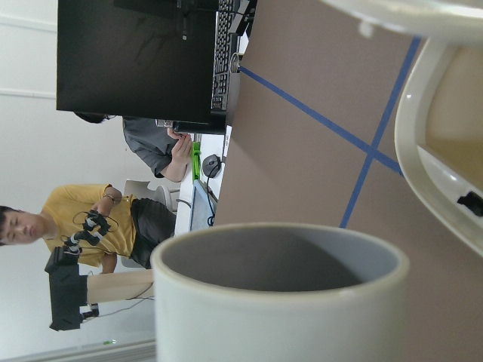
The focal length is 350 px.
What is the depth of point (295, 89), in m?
0.538
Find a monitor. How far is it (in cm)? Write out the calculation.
Position in the image: (136, 60)
Opposite edges: (56, 58), (212, 61)
Span in pixels = √((212 − 56)² + (61 − 58)²) = 156 px
Actual span ≈ 31.4 cm
Distance from the camera = focal length × actual span ÷ span in pixels = 350 × 31.4 ÷ 156 = 70.4 cm
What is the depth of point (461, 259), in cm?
30.1
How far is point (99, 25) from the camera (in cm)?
68.2
